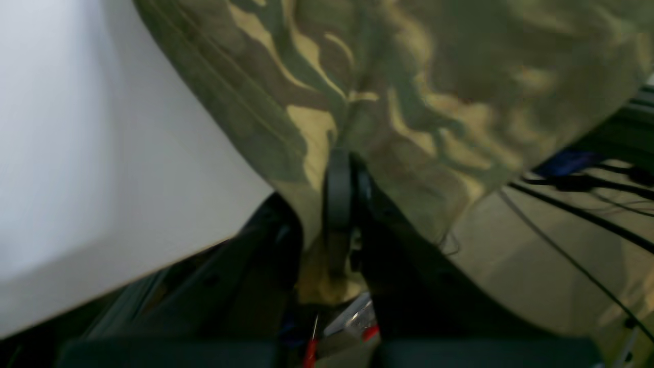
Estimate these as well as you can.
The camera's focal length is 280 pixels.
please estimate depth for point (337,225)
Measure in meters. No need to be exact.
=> 0.10 meters
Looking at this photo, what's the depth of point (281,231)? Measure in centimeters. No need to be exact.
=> 8 centimeters
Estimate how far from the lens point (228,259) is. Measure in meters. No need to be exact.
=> 0.07 meters
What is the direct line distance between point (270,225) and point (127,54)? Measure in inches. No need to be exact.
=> 5 inches
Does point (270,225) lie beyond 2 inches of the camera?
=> yes
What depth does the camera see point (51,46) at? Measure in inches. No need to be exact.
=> 6 inches
